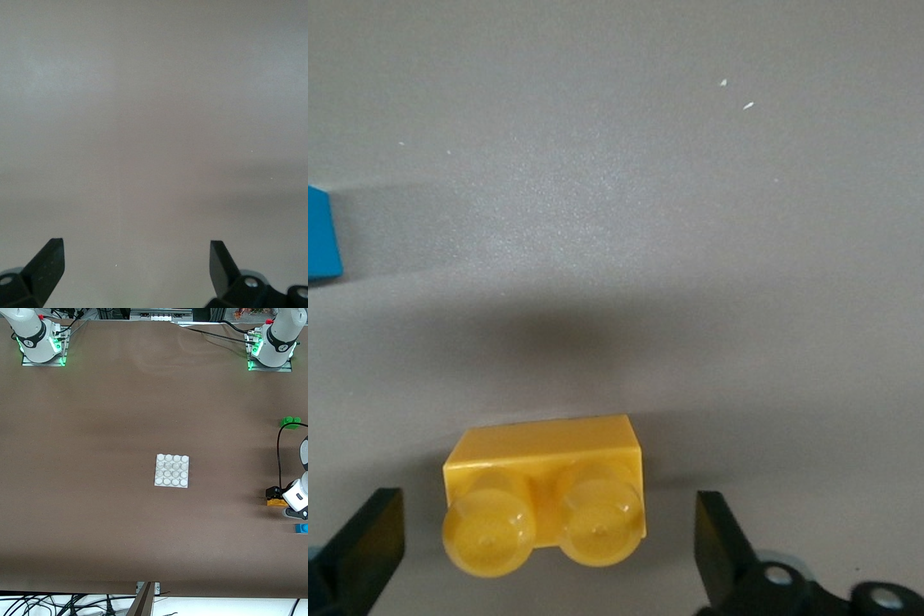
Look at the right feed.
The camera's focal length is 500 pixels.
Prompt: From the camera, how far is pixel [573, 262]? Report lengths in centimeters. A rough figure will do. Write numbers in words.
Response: nineteen centimetres

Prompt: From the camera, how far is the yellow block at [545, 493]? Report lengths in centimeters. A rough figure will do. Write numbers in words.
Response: fifteen centimetres

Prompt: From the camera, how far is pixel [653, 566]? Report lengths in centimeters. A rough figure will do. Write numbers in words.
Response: twenty centimetres

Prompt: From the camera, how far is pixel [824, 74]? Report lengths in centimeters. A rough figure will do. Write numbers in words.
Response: nineteen centimetres

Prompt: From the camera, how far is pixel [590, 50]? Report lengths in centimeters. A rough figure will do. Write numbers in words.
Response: eighteen centimetres

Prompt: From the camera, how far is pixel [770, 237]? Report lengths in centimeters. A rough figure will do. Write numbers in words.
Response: nineteen centimetres

